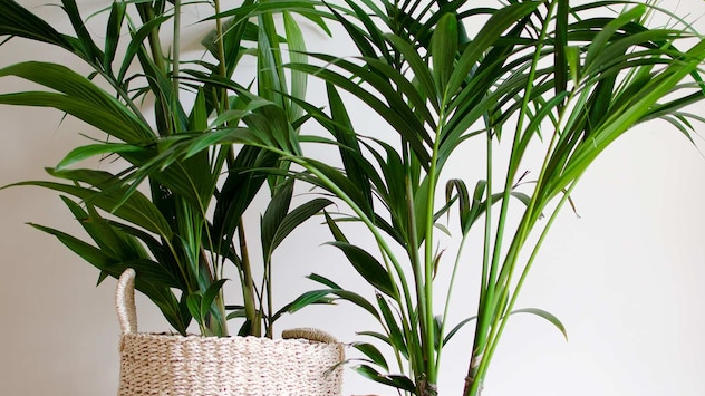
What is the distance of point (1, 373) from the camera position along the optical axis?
132 cm

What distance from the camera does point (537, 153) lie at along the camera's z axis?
1.32 meters

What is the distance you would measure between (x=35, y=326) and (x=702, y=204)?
1212mm

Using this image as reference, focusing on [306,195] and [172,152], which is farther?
[306,195]

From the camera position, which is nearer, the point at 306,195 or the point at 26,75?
the point at 26,75

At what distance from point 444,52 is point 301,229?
2.03ft

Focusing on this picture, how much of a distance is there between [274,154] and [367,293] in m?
0.39

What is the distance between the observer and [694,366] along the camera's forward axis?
1252 mm

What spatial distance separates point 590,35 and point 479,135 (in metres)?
0.46

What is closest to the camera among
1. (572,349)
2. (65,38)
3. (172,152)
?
(172,152)

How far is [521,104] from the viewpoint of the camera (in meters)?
0.88

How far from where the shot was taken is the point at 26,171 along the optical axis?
4.47 ft

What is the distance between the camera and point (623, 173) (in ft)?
4.30

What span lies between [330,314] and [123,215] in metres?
0.48

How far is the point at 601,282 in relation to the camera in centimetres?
129

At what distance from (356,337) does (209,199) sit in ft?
1.55

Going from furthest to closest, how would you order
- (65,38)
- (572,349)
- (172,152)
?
(572,349), (65,38), (172,152)

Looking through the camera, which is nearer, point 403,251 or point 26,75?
point 26,75

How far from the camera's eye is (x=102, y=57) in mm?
982

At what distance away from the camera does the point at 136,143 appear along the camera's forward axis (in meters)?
0.83

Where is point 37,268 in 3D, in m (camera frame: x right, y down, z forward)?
(-0.58, 0.13, 1.35)

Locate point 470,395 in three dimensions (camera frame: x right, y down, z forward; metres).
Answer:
(0.14, 0.24, 0.88)

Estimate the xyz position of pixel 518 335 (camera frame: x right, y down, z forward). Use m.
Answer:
(0.29, 0.24, 1.28)
